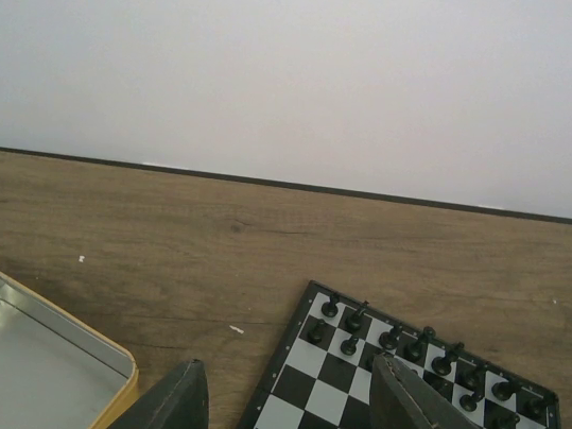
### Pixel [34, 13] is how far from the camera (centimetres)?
I'd say 46.1 centimetres.

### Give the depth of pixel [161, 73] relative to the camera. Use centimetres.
Depth: 51.5 centimetres.

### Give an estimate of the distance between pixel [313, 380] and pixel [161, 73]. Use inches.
Roughly 15.6 inches.

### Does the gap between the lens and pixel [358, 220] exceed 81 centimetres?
No.

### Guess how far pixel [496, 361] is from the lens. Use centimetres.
Close to 45.0 centimetres.

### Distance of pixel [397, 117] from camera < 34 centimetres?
No.

